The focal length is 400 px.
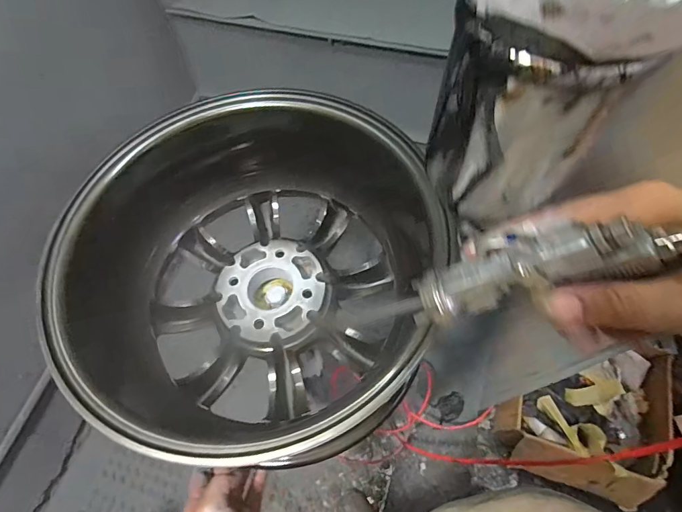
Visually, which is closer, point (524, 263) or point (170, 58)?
point (524, 263)

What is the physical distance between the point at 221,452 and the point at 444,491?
113.9cm

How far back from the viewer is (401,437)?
1286mm

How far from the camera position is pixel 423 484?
4.049 ft

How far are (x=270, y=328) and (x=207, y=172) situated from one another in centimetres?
24.5

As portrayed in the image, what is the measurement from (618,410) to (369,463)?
2.320 ft

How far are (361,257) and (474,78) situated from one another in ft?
1.75

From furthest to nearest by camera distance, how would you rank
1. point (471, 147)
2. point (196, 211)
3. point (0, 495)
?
point (0, 495) > point (196, 211) > point (471, 147)

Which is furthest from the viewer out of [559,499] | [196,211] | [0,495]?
[0,495]

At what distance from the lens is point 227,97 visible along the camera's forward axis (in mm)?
489

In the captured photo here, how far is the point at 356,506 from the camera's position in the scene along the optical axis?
47.01 inches

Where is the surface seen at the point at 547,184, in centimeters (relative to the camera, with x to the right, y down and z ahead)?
(9.8, -3.4, 20.1)

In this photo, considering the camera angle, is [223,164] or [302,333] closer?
[302,333]

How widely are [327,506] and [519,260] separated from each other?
1.24 m

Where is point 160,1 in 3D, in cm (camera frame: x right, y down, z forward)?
(-51.1, -71.4, 110.8)

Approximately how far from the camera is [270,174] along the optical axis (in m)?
0.59

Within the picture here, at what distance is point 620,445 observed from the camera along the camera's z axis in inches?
40.50

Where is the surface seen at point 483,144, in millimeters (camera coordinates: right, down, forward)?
(62, -49, 182)

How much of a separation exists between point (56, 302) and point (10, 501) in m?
1.13

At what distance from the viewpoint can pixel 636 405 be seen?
114.8 cm

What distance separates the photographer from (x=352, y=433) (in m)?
0.48

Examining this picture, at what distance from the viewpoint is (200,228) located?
0.58 m

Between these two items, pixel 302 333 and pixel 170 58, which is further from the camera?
pixel 170 58
